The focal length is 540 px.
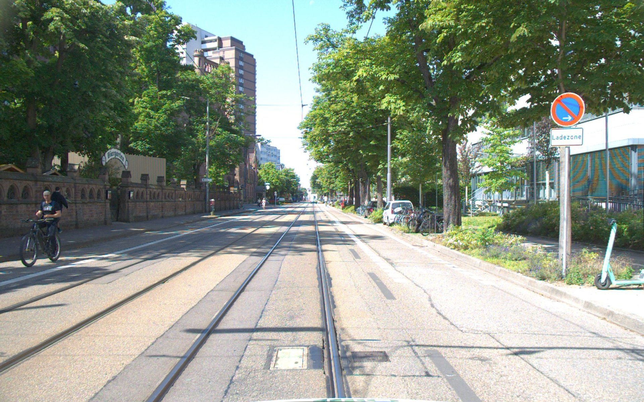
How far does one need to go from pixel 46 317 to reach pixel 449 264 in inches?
363

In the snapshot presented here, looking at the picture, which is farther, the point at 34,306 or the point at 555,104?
the point at 555,104

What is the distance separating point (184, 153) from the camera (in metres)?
54.0

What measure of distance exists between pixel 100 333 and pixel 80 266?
24.4 feet

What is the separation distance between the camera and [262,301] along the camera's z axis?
26.8ft

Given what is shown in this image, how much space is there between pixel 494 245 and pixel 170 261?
27.4 ft

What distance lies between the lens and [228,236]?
2245 centimetres

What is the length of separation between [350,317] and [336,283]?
2.87m

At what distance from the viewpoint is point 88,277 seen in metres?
11.0

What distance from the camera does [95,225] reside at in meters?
26.8

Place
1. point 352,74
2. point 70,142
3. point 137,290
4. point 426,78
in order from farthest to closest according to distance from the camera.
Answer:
point 70,142, point 352,74, point 426,78, point 137,290

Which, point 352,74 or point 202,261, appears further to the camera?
point 352,74

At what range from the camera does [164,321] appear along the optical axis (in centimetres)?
683

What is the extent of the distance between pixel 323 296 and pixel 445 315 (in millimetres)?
2083

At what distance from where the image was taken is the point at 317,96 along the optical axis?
41.3m

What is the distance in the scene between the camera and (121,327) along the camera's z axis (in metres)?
6.52

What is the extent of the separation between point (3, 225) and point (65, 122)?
12901 millimetres

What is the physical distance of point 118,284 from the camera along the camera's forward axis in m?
9.90

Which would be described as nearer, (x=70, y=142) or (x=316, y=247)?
(x=316, y=247)

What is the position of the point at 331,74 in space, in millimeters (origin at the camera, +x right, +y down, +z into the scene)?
(152, -4740, 21762)

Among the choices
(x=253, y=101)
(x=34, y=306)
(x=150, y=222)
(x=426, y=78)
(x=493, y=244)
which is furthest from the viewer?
(x=253, y=101)

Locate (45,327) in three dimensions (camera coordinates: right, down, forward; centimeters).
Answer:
(-337, 148, 649)

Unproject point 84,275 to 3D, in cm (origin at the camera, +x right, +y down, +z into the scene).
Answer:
(-500, 152, 1114)
